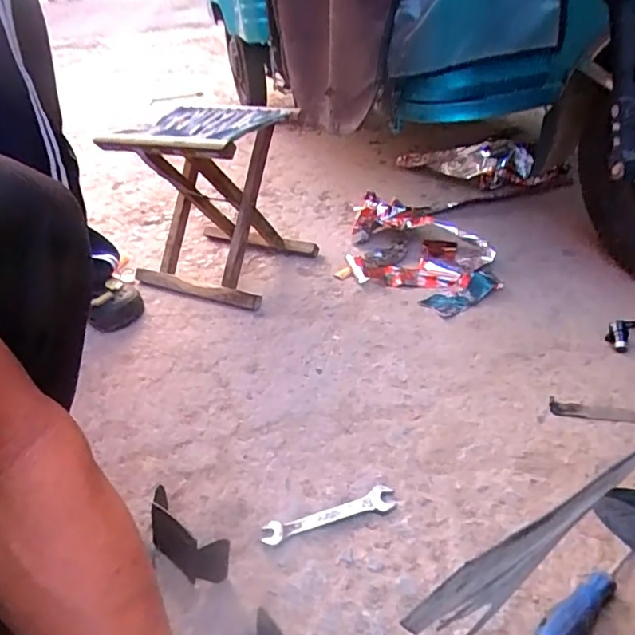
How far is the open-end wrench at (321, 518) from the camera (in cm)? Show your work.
Edges: (260, 539), (392, 496)
Real size across the line of sight ≈ 15.6 cm
Size in pixels = √((392 − 260)² + (539 − 496)²) = 139 px
Focal length ≈ 520 px
Distance = focal length × real size / size in pixels = 520 × 15.6 / 139 = 58.4 cm
